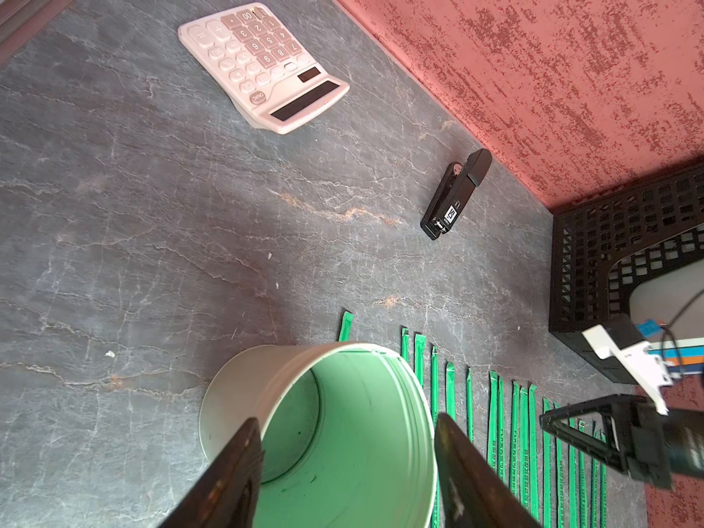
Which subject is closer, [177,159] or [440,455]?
[440,455]

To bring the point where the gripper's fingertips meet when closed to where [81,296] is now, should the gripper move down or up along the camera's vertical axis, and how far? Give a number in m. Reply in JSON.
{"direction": "up", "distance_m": 0.027}

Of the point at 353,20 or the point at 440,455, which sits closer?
the point at 440,455

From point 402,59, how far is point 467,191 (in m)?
0.256

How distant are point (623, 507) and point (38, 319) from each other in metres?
0.894

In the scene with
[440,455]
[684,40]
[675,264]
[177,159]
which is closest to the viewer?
[440,455]

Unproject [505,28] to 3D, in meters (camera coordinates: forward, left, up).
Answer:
(0.424, -0.218, 0.315)

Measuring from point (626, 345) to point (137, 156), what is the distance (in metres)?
0.503

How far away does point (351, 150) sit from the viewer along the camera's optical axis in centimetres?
38.4

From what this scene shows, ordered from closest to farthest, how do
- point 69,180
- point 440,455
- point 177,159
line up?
point 440,455
point 69,180
point 177,159

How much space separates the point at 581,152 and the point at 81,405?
0.755 m

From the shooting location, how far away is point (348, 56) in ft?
1.362

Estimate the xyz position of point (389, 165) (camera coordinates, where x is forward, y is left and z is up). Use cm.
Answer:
(41.5, -5.2, 12.9)

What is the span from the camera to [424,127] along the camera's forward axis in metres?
0.474

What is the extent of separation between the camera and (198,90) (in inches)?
11.47

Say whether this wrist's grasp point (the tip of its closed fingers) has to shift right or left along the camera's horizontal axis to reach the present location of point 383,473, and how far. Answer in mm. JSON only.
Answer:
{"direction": "right", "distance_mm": 21}

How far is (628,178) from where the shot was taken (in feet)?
1.845

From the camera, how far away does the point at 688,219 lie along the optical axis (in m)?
0.461

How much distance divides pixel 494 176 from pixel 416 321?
1.109 feet

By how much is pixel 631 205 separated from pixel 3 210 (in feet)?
2.672

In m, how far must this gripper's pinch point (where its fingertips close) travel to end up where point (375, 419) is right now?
0.121

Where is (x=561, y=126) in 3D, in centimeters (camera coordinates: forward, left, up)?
(52.0, -36.4, 22.3)

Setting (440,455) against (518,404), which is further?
(518,404)

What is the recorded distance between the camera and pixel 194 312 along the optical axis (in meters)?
0.252

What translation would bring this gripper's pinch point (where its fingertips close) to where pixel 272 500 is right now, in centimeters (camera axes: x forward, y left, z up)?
(13.1, 5.9, -11.9)

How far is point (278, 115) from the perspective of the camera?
293 mm

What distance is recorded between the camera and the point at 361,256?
357 millimetres
